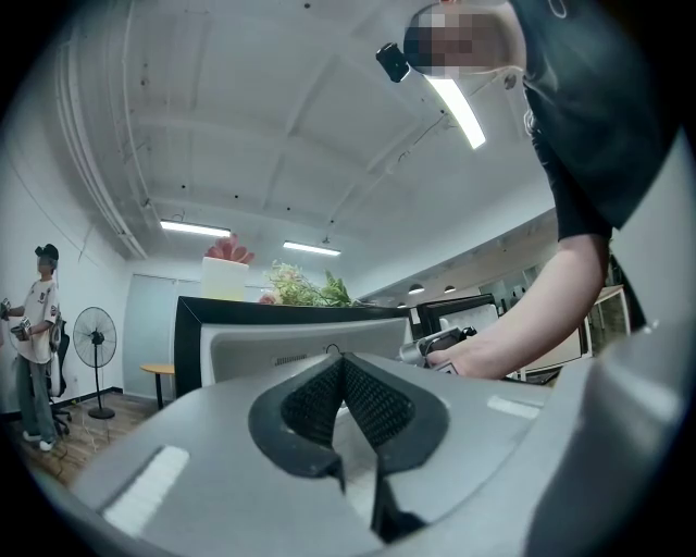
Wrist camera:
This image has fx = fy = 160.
Input: Please tell me whether pixel (302, 165) or pixel (362, 258) is farther from the camera.
Output: Pixel (362, 258).
Input: How far is pixel (424, 207) from me, looking through this camera? No need to be exact. Say it as you would aloud.
Output: Three hundred sixty-four centimetres.
Input: How far off is pixel (256, 137) from whoever took this picture? No need to be exact. Say it as you would aloud.
Output: One hundred ninety-two centimetres.
Input: how far away is pixel (290, 192) from the camera in this shot
No need to be exact. Say it as you would aloud.
Output: Three hundred twelve centimetres.
Input: Which is closer: pixel (418, 222), pixel (489, 200)?
Output: Pixel (489, 200).
Input: Determine the distance from pixel (418, 222) to pixel (256, 137). No need to be exact. Say it as you would aloud.
Output: Three hundred eighty-four centimetres.
Input: how far between pixel (362, 258) and pixel (290, 192)
No need to be exact. Say it as you would aloud.
Output: Three hundred four centimetres.
